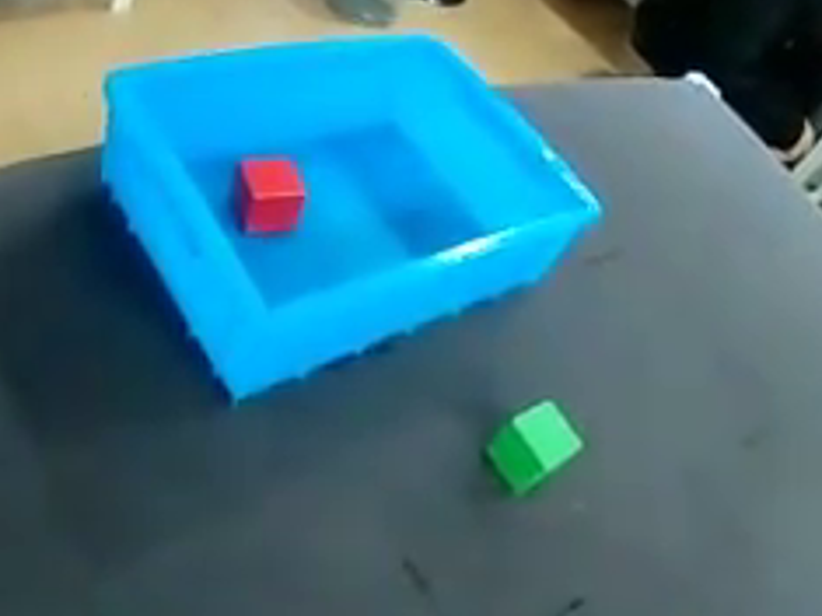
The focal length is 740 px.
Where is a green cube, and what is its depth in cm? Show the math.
Pixel: (540, 439)
Edges: (498, 474), (566, 419)
Size in the image = √((566 − 498)² + (474 − 419)²) = 87 px
Actual size ≈ 4.3 cm
Depth = focal length × actual size / size in the image = 740 × 4.3 / 87 = 36.6 cm
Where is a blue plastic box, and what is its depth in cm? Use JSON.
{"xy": [438, 204], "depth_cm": 45.4}
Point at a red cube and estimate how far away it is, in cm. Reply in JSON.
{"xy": [271, 187], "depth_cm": 36.3}
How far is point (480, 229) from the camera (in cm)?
45.6
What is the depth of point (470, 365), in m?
0.40
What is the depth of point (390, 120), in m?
0.48
